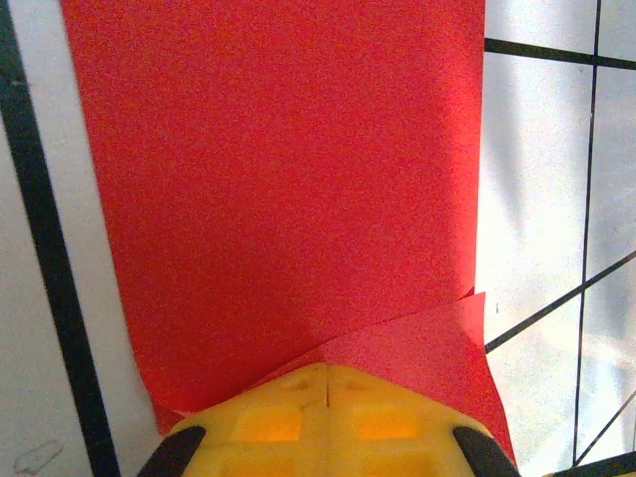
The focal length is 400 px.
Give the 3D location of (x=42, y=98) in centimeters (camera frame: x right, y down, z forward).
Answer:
(-4.0, -2.0, 5.7)

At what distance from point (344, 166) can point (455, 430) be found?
5.8cm

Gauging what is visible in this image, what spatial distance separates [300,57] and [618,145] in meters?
0.186

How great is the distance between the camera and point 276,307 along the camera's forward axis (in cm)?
8.5

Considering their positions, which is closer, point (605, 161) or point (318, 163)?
point (318, 163)

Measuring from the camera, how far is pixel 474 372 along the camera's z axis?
13.3 cm

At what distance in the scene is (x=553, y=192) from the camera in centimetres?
15.6

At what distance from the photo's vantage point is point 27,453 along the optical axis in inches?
2.40

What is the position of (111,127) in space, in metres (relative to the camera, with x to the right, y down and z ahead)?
(-0.033, -0.018, 0.062)

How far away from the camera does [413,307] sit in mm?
112

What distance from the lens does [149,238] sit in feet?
0.223

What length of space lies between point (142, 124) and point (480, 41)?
0.100 m

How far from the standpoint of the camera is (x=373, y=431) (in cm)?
7.3

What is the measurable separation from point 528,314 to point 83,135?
160 millimetres

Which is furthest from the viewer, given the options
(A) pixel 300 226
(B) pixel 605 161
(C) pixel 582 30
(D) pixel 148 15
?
(B) pixel 605 161

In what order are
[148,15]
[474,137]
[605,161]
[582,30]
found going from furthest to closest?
[605,161], [582,30], [474,137], [148,15]

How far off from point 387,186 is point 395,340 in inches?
1.67

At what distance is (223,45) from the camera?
0.071 meters

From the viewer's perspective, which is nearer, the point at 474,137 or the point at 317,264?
the point at 317,264

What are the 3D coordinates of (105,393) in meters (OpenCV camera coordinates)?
(-0.036, 0.027, 0.067)

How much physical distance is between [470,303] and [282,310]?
72 millimetres

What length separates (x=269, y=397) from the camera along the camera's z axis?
7.4cm

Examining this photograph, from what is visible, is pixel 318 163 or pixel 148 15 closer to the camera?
pixel 148 15
